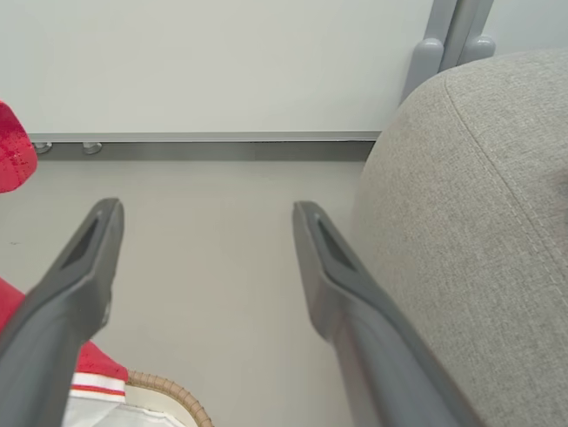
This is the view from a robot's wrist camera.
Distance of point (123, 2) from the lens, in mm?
515
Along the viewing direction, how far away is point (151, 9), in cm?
52.6
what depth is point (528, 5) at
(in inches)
22.7
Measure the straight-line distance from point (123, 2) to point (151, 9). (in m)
0.038
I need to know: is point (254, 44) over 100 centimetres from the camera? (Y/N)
N.
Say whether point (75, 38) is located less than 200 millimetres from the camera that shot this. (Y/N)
N.
